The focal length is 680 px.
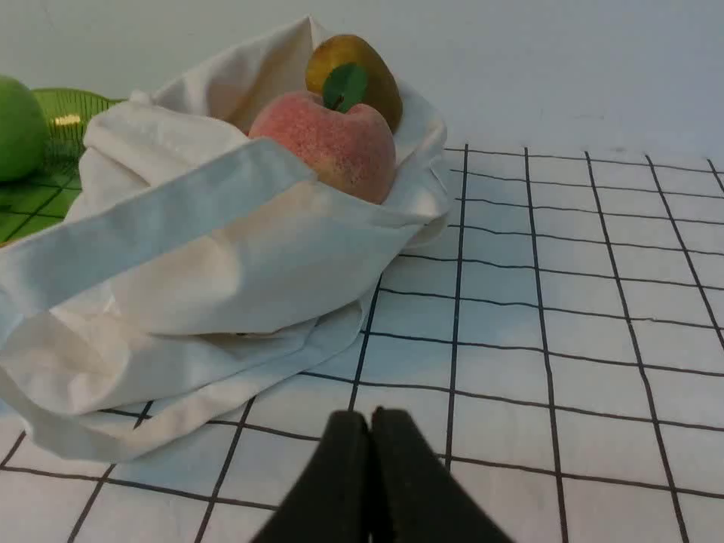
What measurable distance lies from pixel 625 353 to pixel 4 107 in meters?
0.424

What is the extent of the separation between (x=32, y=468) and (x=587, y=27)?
1.517 ft

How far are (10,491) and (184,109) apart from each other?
211 mm

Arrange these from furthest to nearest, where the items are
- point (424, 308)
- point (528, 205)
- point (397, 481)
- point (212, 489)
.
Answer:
point (528, 205) > point (424, 308) > point (212, 489) > point (397, 481)

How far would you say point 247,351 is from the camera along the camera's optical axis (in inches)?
13.30

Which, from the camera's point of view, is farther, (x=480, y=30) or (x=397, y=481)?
(x=480, y=30)

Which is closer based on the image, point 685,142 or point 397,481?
point 397,481

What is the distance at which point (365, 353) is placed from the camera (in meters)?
0.359

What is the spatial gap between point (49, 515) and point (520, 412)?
0.212m

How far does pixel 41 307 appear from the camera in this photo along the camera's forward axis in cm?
21.9

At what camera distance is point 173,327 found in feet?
0.977

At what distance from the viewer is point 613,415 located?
330 mm

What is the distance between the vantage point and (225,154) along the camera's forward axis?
0.257 m

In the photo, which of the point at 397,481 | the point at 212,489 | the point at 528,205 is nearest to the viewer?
the point at 397,481

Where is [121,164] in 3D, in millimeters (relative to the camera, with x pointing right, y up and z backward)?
(-109, 48, -308)

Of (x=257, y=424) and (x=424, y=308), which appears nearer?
(x=257, y=424)

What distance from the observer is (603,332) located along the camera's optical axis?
0.383 meters

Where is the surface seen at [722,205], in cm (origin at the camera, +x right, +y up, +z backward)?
(26.5, 4.8, -51.2)

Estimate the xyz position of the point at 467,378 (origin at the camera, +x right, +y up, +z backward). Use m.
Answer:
(0.053, -0.054, -0.348)

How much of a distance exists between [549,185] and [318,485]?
1.554ft

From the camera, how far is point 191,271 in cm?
28.5

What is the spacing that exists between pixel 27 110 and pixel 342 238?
0.985 ft

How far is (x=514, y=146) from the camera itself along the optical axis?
22.88 inches
